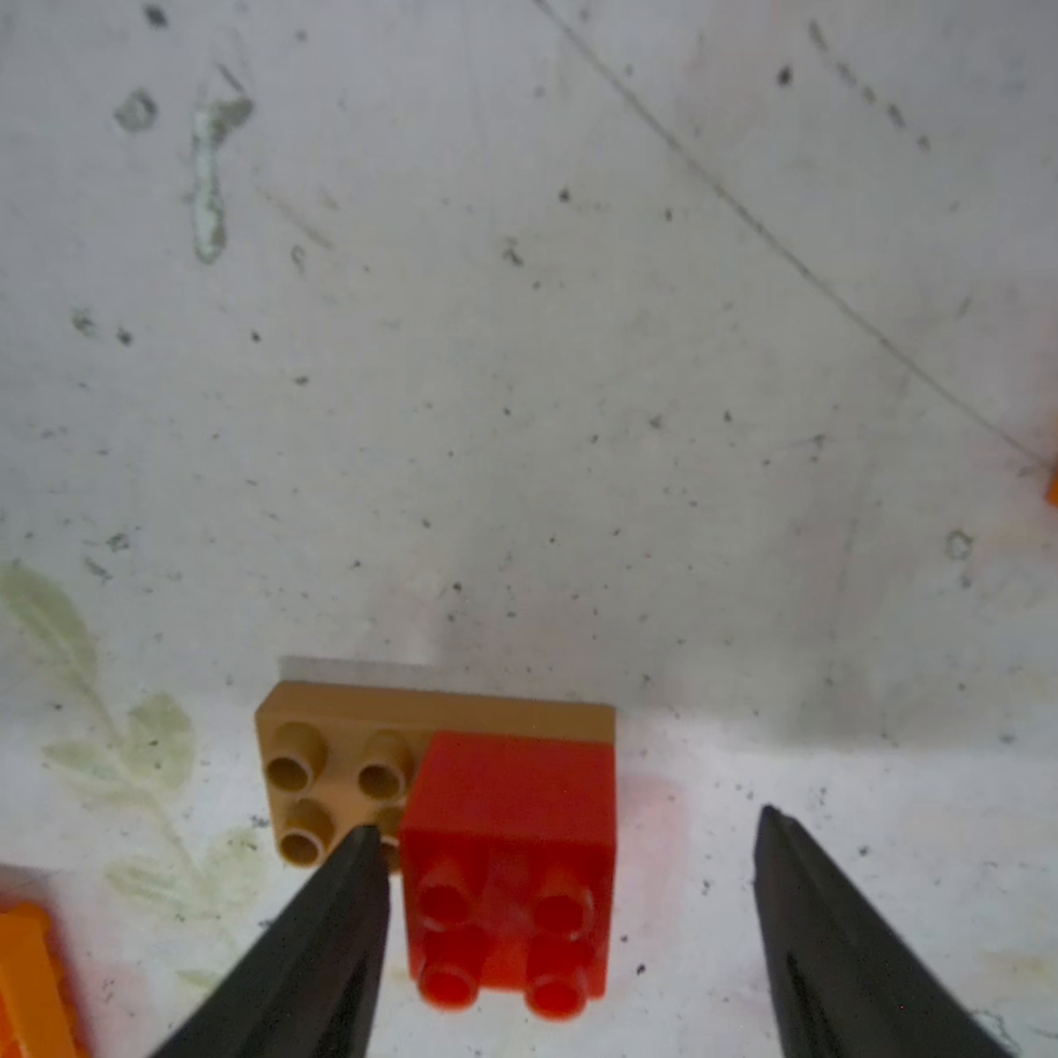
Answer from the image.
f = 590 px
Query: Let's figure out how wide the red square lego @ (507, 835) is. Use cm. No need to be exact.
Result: 3
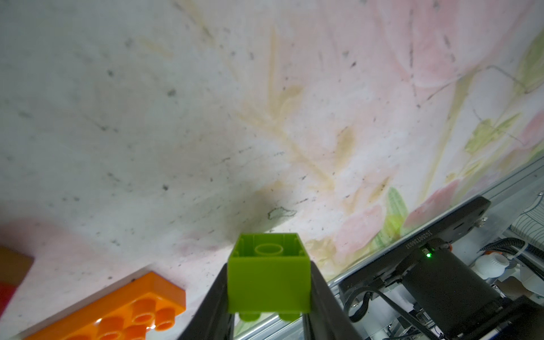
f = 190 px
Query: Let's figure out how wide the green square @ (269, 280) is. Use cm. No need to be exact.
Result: 3
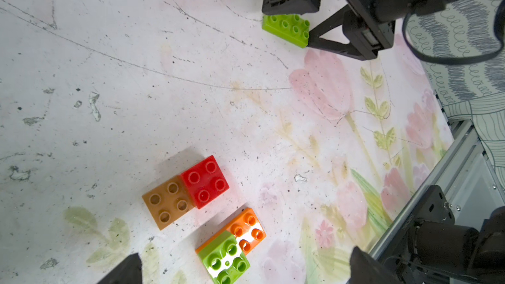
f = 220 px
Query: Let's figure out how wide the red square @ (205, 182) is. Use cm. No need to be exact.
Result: 3
